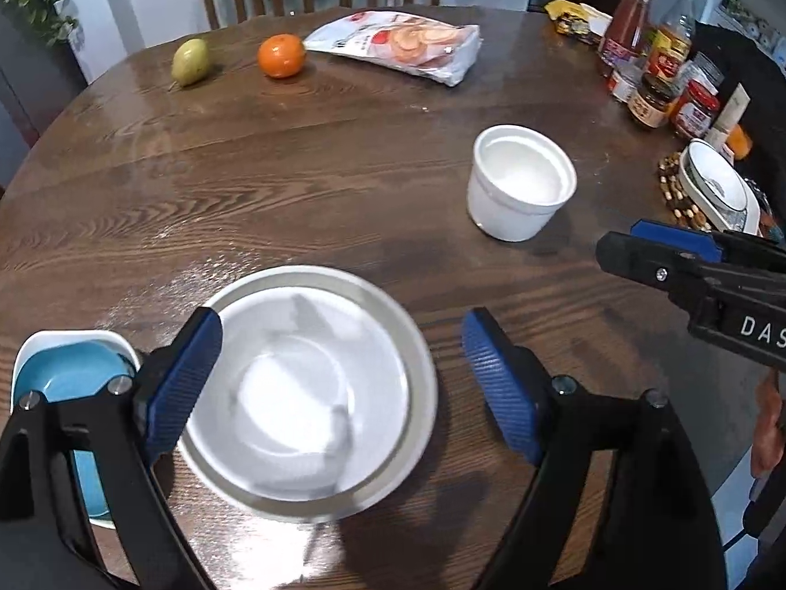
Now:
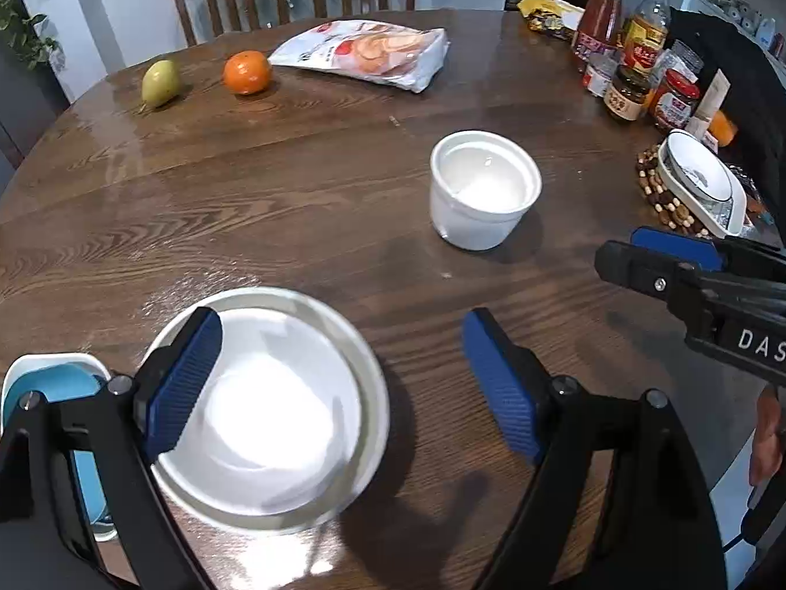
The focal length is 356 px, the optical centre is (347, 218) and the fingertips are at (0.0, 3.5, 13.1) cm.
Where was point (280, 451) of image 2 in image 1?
[318, 435]
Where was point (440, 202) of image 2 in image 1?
[479, 191]
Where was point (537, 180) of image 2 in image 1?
[572, 177]
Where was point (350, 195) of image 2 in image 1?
[387, 181]
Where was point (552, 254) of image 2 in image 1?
[581, 249]
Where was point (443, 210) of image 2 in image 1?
[480, 199]
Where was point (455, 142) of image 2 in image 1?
[495, 135]
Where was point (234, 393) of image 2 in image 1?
[269, 374]
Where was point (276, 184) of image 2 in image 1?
[313, 167]
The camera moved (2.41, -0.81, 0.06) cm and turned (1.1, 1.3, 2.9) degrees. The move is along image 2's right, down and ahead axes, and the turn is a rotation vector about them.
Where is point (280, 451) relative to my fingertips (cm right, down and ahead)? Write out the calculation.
In image 1: (318, 435)
Lens distortion: too large to triangulate
Depth ≈ 18.0 cm
Right of the camera ≈ -4.0 cm
Down from the camera ≈ 14.2 cm
Offset = (right, down, depth) − fingertips = (-4.0, 14.2, 18.0) − (0.0, 3.5, 13.1) = (-4.0, 10.7, 4.9) cm
Would closing now pinch that exact spot? no
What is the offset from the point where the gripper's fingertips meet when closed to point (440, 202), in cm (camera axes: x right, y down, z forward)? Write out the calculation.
In image 1: (479, 191)
Lens distortion: too large to triangulate
Depth ≈ 24.9 cm
Right of the camera ≈ 6.7 cm
Down from the camera ≈ -1.1 cm
Offset = (right, down, depth) − fingertips = (6.7, -1.1, 24.9) − (0.0, 3.5, 13.1) = (6.7, -4.6, 11.8) cm
Would closing now pinch that exact spot? no
